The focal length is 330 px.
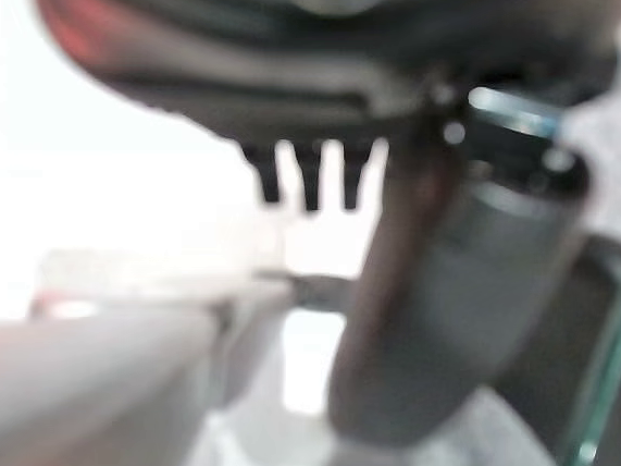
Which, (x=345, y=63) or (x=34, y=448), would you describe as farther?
(x=34, y=448)

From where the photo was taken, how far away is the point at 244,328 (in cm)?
19.7

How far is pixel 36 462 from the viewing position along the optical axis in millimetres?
74

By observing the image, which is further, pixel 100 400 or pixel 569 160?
pixel 100 400

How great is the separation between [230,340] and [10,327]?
0.288 ft

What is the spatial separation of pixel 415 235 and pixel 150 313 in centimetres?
11.9

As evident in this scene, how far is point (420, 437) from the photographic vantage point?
82mm

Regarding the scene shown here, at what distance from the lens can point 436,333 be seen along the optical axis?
63mm

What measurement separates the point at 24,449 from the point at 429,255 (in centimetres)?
9.2

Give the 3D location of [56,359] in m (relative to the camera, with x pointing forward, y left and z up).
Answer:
(0.092, 0.067, -0.034)

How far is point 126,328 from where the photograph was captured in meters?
0.123

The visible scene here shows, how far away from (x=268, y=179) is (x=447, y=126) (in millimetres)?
127

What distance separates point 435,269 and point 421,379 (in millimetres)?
29

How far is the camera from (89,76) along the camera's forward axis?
52 millimetres

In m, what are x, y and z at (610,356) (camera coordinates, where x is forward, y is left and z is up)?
(0.123, -0.121, -0.050)

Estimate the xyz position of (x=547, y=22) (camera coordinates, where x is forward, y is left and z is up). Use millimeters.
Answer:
(38, -28, 25)

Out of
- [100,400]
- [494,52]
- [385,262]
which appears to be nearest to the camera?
[494,52]

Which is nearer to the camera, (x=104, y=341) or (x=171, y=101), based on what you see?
(x=171, y=101)

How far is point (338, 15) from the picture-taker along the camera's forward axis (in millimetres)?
39

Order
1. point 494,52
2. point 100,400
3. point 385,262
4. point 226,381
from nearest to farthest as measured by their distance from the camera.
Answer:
point 494,52 < point 385,262 < point 100,400 < point 226,381

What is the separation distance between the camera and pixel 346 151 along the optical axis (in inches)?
5.66

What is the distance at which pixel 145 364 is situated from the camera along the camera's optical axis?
0.368 ft
